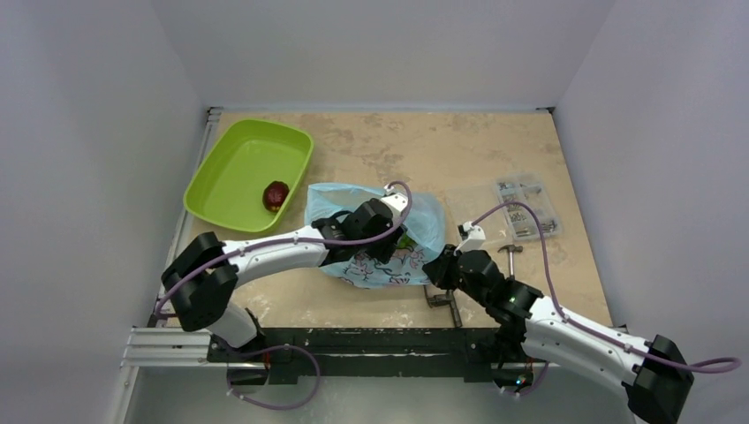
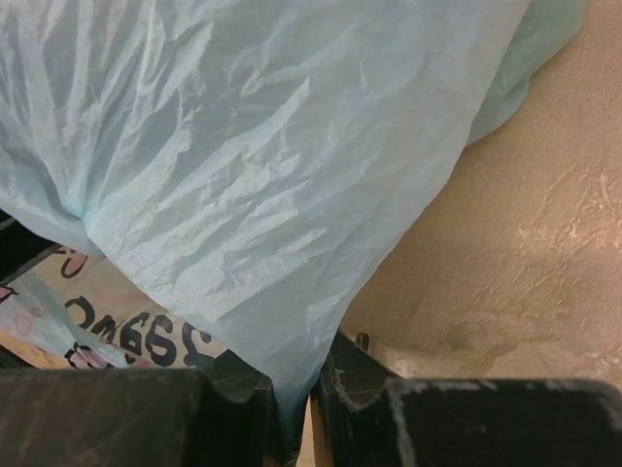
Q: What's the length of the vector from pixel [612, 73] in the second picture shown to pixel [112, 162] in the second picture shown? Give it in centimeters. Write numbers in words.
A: Eighteen centimetres
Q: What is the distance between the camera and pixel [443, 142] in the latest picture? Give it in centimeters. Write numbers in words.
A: Ten centimetres
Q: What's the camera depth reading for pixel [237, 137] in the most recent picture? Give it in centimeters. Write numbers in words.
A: Nine centimetres
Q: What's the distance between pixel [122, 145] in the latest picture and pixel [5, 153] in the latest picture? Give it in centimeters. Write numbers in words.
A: Three centimetres
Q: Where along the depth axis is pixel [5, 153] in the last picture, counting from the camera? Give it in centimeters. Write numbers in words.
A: Nine centimetres
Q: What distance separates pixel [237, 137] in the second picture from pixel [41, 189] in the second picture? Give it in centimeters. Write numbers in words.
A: Four centimetres
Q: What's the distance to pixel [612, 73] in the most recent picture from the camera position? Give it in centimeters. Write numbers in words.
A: Sixteen centimetres
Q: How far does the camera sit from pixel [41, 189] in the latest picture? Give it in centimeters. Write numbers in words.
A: Nine centimetres
